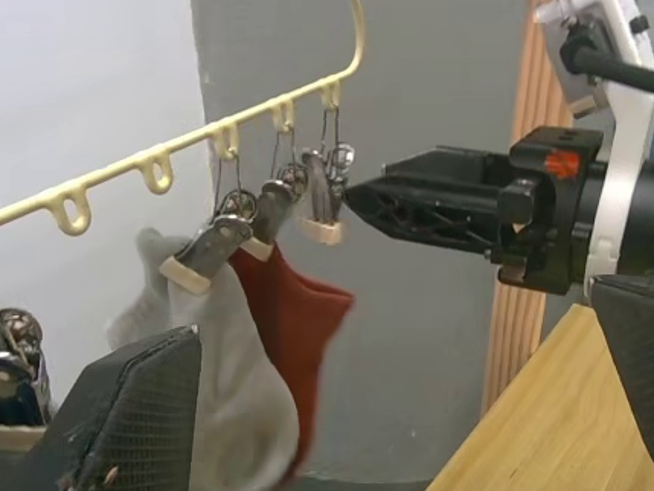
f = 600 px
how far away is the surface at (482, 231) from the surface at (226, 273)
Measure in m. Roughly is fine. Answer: They're about 0.10 meters apart.
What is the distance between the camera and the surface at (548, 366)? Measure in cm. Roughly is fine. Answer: Close to 50 centimeters.
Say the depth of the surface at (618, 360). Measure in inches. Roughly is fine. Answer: 4 inches, roughly.
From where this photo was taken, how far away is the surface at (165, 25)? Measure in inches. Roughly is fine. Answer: Depth: 34 inches.
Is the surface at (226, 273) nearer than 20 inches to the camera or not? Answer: Yes
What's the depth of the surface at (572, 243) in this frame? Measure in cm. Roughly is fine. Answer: Its depth is about 21 centimeters.
